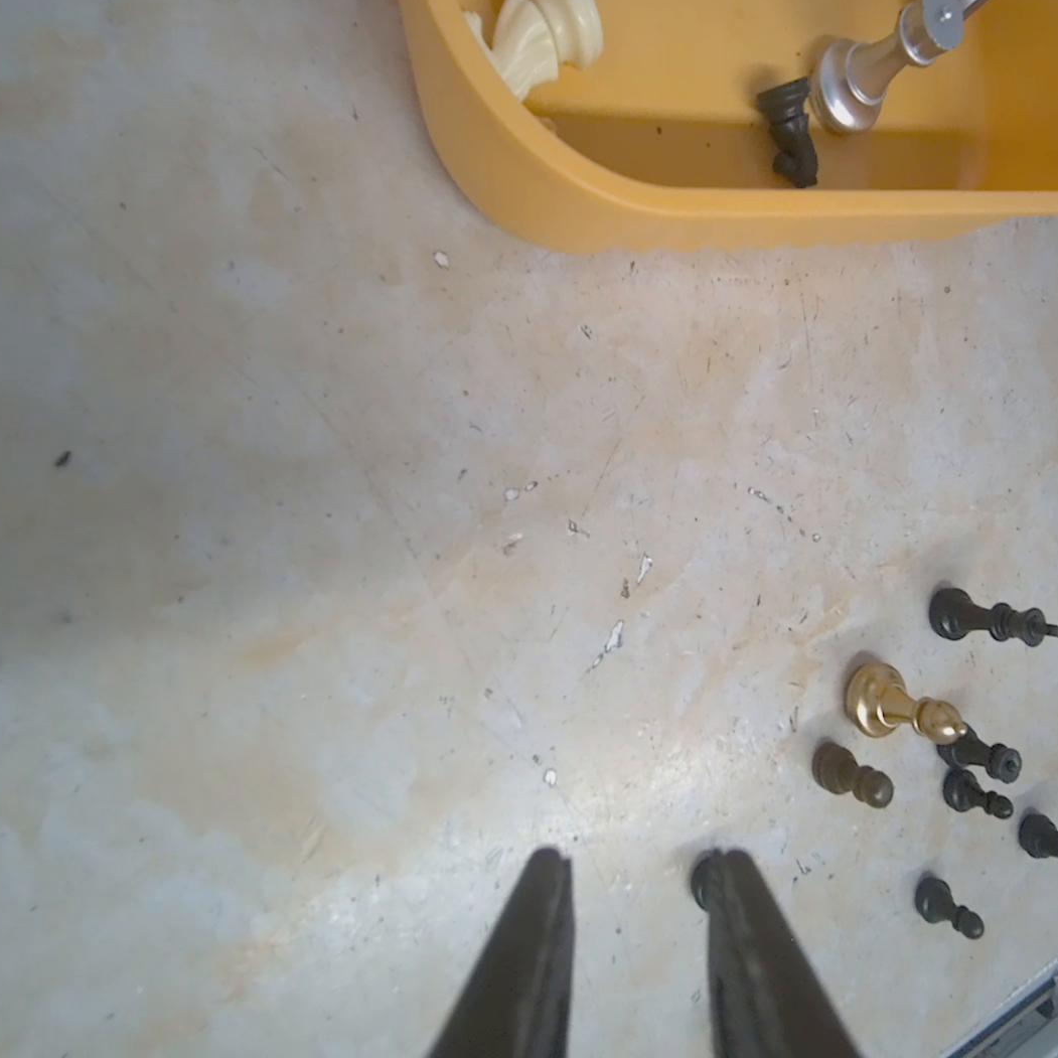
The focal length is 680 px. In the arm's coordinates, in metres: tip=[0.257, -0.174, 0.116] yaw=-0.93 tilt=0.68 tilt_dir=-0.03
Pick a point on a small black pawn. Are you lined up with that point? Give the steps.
Small black pawn: at (936, 904)
Where the gripper would land if it went straight down: (450, 695)
Error right in the picture ≈ 0.183 m
Error up in the picture ≈ -0.093 m
Picture right, in the arm's axes = (cos(yaw), sin(yaw)) = (cos(-0.93), sin(-0.93)) = (0.598, -0.802)
Picture up, in the arm's axes = (-sin(yaw), cos(yaw)) = (0.802, 0.598)
Move = error right · picture right + error up · picture up = 0.183 · (0.598, -0.802) + (-0.093) · (0.802, 0.598) = (0.035, -0.202) m
Goal = tip + move = (0.257, -0.174) + (0.035, -0.202) = (0.292, -0.376) m
Length of the move = √(0.035² + (-0.202)²) = 0.205 m
Lined up (within 0.02 m)? 0.205 ≥ 0.02, so no
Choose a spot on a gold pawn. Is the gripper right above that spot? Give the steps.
Gold pawn: at (883, 708)
Where the gripper would land if it went straight down: (450, 695)
Error right in the picture ≈ 0.148 m
Error up in the picture ≈ -0.018 m
Picture right, in the arm's axes = (cos(yaw), sin(yaw)) = (cos(-0.93), sin(-0.93)) = (0.598, -0.802)
Picture up, in the arm's axes = (-sin(yaw), cos(yaw)) = (0.802, 0.598)
Move = error right · picture right + error up · picture up = 0.148 · (0.598, -0.802) + (-0.018) · (0.802, 0.598) = (0.074, -0.129) m
Goal = tip + move = (0.257, -0.174) + (0.074, -0.129) = (0.331, -0.303) m
Length of the move = √(0.074² + (-0.129)²) = 0.149 m
Lined up (within 0.02 m)? 0.149 ≥ 0.02, so no
